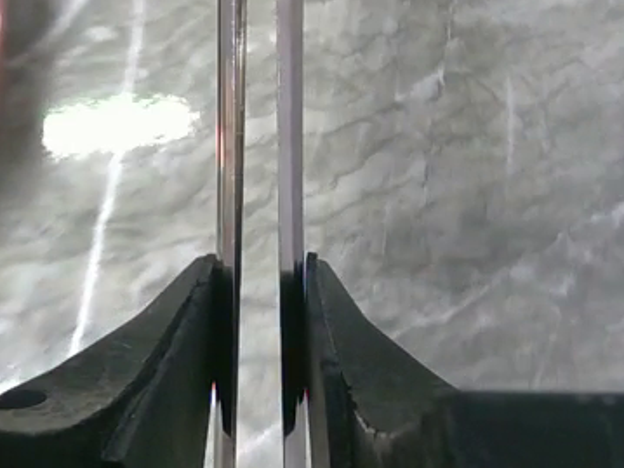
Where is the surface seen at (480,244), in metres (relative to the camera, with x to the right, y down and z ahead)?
(0.053, 0.003, 0.220)

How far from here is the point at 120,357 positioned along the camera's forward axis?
0.299ft

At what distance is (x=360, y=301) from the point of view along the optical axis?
0.22 meters

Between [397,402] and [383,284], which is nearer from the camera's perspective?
[397,402]

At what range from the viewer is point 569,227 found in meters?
0.22

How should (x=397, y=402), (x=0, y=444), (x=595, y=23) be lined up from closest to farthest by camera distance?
(x=0, y=444), (x=397, y=402), (x=595, y=23)

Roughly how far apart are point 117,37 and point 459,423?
0.679 feet

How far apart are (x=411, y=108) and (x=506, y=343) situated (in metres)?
0.08

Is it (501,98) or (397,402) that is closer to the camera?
(397,402)

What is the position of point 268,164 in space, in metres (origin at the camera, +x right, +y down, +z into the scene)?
(-0.014, -0.022, 0.219)

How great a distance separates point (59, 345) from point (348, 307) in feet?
0.49

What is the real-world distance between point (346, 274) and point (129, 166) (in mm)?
79

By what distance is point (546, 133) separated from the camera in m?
0.21

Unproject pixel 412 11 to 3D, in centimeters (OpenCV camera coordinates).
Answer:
(3.2, -7.0, 21.1)

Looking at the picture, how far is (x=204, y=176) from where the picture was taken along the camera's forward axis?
220 mm

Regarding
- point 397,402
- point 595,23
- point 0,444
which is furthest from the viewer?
point 595,23

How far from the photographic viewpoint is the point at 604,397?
35mm

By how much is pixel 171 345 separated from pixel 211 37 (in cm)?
14.1

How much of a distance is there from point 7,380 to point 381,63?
163 millimetres

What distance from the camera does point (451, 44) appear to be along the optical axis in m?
0.21

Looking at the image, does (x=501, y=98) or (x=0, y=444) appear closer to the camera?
(x=0, y=444)

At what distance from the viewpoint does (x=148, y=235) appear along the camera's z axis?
8.77 inches

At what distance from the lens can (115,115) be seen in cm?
21.8
